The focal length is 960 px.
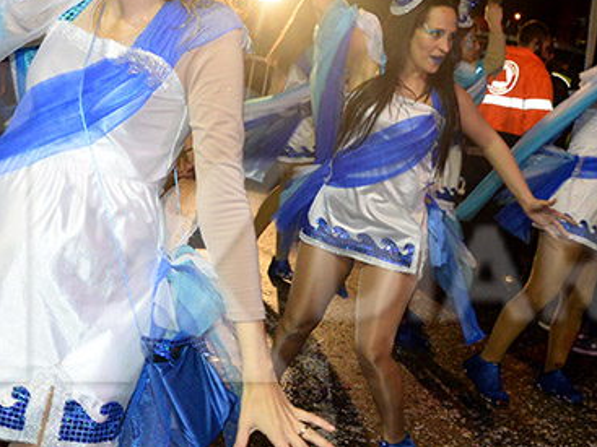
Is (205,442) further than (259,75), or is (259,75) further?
(259,75)

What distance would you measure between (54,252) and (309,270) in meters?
2.47

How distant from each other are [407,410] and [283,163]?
4.73ft

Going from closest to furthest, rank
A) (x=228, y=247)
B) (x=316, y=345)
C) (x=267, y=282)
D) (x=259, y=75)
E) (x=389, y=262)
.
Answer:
(x=228, y=247)
(x=389, y=262)
(x=316, y=345)
(x=267, y=282)
(x=259, y=75)

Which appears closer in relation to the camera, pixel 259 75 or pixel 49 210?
pixel 49 210

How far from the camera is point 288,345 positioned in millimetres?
4422

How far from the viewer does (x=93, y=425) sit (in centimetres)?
203

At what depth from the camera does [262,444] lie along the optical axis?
4.41 m

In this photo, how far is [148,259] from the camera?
6.96 ft

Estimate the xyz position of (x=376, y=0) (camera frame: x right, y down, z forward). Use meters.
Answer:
(0.36, -1.04, 4.50)

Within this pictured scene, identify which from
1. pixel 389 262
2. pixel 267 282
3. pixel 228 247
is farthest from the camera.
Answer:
pixel 267 282

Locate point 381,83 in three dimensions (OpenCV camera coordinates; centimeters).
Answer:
(37, -64, 444)

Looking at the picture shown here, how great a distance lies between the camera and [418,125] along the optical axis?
174 inches

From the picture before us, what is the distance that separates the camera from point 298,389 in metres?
5.14

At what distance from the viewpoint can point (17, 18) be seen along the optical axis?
233 cm

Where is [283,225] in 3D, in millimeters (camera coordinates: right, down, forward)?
(-76, 5, 4720)

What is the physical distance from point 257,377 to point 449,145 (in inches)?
118

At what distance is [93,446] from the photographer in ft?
6.67

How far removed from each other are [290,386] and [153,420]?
3029 millimetres

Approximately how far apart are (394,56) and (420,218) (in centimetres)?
75

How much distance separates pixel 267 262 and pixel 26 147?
5526 mm

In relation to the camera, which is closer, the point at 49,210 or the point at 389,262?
the point at 49,210

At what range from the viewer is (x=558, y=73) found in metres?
10.3
